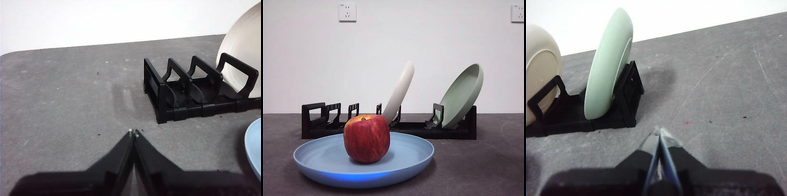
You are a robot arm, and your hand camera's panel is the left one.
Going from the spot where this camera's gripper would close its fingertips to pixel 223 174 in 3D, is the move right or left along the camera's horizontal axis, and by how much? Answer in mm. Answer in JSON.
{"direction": "right", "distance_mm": 27}

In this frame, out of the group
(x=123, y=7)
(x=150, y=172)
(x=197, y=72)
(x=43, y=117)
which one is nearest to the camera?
(x=150, y=172)

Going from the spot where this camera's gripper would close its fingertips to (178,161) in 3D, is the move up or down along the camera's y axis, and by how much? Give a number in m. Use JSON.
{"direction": "down", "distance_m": 0.061}

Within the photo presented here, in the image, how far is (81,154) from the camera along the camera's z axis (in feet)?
0.892

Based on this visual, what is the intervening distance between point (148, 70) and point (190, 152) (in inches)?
6.86

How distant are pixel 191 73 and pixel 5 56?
641 millimetres

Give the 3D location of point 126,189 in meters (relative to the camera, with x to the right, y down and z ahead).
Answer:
(-0.004, 0.048, 0.098)

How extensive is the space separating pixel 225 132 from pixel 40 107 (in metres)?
0.349

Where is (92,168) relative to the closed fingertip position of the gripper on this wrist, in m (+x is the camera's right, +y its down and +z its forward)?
(-0.018, 0.004, -0.052)

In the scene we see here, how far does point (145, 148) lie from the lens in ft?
0.324

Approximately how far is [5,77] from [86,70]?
0.715 feet

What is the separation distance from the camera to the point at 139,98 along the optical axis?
398 mm

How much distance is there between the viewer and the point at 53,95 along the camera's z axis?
0.416 metres

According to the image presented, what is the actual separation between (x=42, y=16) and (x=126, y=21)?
0.985 feet

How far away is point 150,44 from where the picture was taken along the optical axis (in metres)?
0.719

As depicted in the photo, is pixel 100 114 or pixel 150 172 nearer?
pixel 150 172

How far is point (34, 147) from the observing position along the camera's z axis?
0.939 feet

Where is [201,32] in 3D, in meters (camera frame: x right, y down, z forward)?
(0.291, -0.283, 0.795)

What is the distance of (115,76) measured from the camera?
0.493m

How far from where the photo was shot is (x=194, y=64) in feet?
1.287

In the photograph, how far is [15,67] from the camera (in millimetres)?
567

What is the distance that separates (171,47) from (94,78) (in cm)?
33.5

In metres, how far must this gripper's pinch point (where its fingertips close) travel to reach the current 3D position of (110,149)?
0.158

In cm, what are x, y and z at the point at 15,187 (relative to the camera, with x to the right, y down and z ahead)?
(-14.8, 11.1, 23.1)

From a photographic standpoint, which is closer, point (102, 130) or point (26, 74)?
point (102, 130)

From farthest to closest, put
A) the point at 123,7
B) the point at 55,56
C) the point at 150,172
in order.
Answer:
1. the point at 123,7
2. the point at 55,56
3. the point at 150,172

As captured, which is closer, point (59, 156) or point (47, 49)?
point (59, 156)
